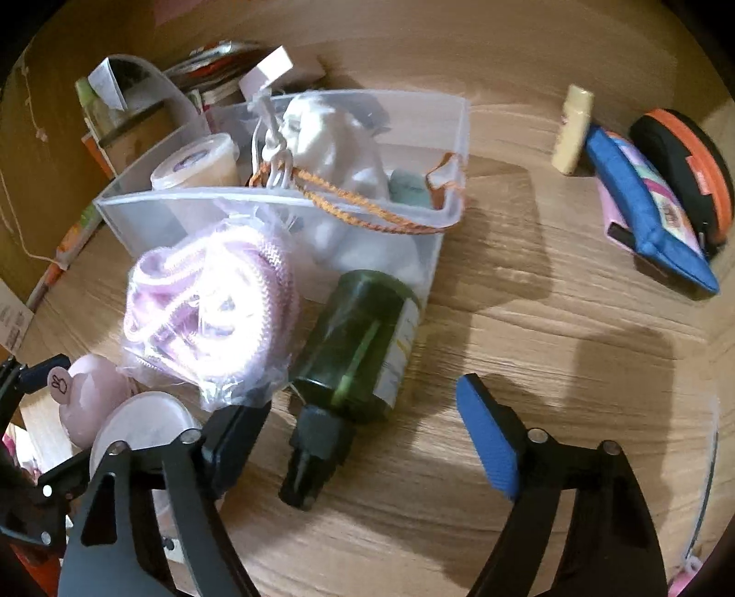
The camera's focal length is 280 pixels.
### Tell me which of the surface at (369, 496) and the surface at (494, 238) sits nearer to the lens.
The surface at (369, 496)

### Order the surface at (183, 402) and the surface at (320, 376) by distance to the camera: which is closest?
The surface at (320, 376)

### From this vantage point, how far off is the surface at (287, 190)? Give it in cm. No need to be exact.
9 centimetres

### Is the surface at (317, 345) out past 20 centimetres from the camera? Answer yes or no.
No

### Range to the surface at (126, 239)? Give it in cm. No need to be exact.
17 centimetres

